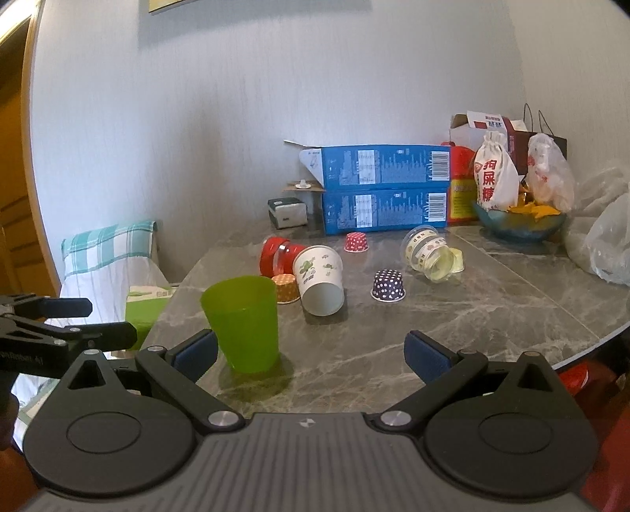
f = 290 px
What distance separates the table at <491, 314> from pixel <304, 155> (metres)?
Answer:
approximately 0.491m
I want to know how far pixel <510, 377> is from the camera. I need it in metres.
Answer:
approximately 0.064m
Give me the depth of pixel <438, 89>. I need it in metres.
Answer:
approximately 0.785m
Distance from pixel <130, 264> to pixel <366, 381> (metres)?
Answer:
approximately 0.844m
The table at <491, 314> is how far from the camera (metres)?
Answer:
approximately 0.316m
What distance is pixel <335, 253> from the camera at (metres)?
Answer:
approximately 0.407m
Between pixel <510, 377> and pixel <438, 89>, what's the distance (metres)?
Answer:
approximately 1.014m
